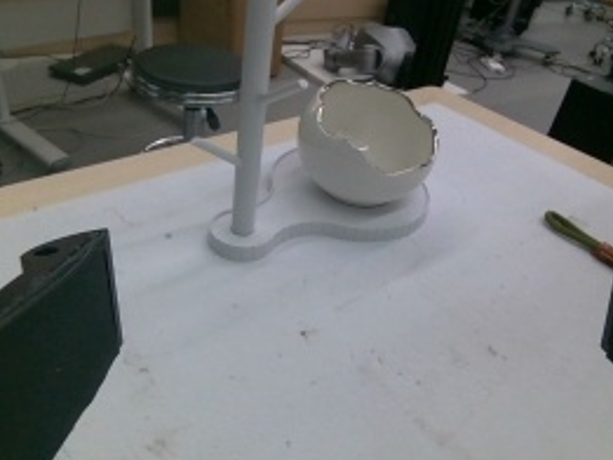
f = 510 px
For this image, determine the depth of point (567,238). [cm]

Roughly 53.7 cm.

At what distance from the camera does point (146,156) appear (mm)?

560 mm.

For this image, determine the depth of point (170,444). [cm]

Around 30.0 cm.

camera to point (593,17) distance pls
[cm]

Estimated at 423.4 cm.

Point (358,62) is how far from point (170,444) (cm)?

Roughly 234.3 cm.

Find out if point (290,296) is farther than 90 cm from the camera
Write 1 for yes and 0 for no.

0

